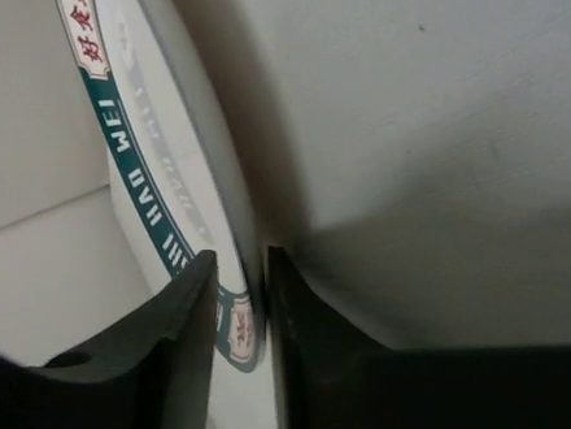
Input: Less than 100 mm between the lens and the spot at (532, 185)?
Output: Yes.
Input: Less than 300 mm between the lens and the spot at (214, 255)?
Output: Yes.
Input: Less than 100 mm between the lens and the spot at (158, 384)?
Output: Yes.
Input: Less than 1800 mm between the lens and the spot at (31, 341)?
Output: Yes.
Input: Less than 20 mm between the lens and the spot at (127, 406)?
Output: No.
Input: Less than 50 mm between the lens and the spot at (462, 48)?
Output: No.
